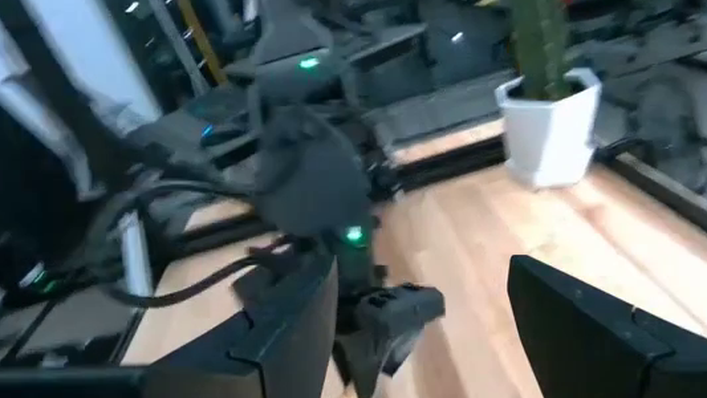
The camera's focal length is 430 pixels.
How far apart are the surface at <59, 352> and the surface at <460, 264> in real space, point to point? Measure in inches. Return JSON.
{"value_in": 22.7}

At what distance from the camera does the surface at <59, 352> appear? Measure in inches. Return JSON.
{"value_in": 25.1}

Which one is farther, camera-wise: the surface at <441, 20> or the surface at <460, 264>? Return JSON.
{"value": "surface at <441, 20>"}

